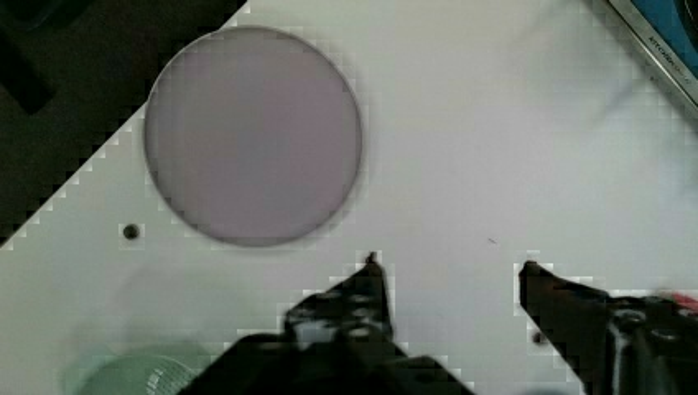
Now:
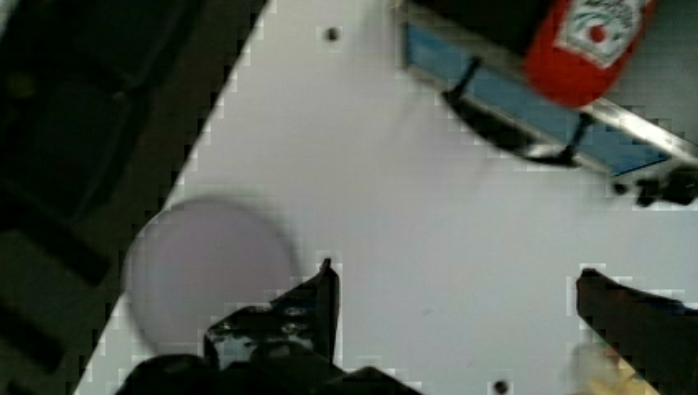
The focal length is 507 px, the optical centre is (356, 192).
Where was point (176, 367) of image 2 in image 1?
on the gripper
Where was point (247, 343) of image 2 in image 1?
on the gripper
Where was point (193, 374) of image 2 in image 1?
on the gripper
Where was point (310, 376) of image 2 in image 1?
on the gripper
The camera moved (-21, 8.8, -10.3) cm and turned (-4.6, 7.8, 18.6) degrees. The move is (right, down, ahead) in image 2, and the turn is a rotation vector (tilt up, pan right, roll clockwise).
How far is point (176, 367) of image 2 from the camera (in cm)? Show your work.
Same point in image 1: it moves with the camera, so can't triangulate
Estimated depth ≈ 9.5 cm
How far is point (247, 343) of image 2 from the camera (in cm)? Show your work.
Same point in image 1: it moves with the camera, so can't triangulate
Estimated depth ≈ 10.7 cm
